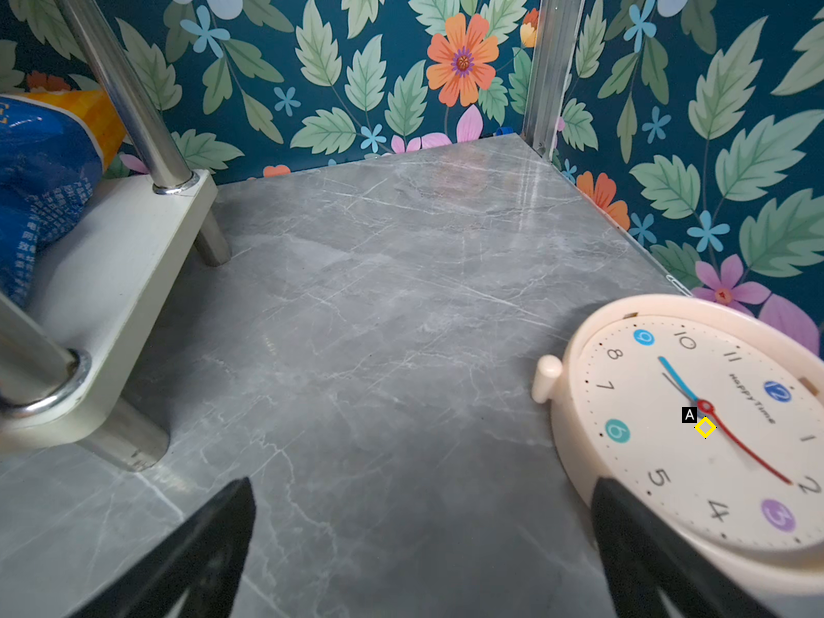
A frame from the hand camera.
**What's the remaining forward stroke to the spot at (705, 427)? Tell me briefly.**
I'd say 4.9 cm.

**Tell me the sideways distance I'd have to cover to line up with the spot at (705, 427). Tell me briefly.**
12.7 cm right.

